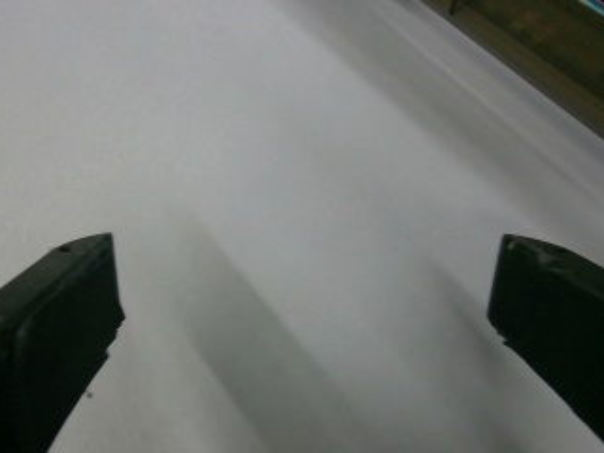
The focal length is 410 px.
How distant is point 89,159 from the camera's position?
14.5cm

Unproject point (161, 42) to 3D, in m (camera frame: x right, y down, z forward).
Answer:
(-0.056, -0.073, 0.158)

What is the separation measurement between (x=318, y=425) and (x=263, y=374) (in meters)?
0.020

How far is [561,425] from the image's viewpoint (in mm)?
104

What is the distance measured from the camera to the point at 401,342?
0.373 feet

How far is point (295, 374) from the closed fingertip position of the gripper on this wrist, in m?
0.035

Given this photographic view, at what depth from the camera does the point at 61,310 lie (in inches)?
2.50

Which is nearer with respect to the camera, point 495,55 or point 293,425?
point 293,425

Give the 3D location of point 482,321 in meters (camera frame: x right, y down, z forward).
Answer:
(0.048, 0.025, 0.113)

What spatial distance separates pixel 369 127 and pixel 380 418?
0.086 m

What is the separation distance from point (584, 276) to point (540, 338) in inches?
0.57

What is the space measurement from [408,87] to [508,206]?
49mm

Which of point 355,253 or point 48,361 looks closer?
point 48,361

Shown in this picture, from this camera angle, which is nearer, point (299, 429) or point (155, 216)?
point (299, 429)

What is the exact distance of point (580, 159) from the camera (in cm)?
12.3

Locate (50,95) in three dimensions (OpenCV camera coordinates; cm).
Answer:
(-10.2, -5.3, 15.8)

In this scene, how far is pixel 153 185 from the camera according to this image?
138 mm

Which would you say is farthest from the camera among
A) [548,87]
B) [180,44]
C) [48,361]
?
[180,44]

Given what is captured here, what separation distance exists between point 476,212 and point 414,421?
2.36 inches

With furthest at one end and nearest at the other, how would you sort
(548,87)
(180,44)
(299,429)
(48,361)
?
(180,44) → (548,87) → (299,429) → (48,361)

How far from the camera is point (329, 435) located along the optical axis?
0.357 feet

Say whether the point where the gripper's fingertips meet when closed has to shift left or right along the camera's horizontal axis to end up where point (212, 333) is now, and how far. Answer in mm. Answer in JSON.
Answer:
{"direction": "left", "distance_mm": 26}

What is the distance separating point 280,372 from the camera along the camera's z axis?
0.115 metres

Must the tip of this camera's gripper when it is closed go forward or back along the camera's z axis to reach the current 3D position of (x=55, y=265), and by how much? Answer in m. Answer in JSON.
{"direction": "back", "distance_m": 0.042}

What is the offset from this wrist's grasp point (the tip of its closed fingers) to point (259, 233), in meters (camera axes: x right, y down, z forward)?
(-0.013, -0.004, 0.015)

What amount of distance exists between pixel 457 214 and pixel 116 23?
0.153 meters

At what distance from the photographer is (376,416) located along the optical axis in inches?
4.29
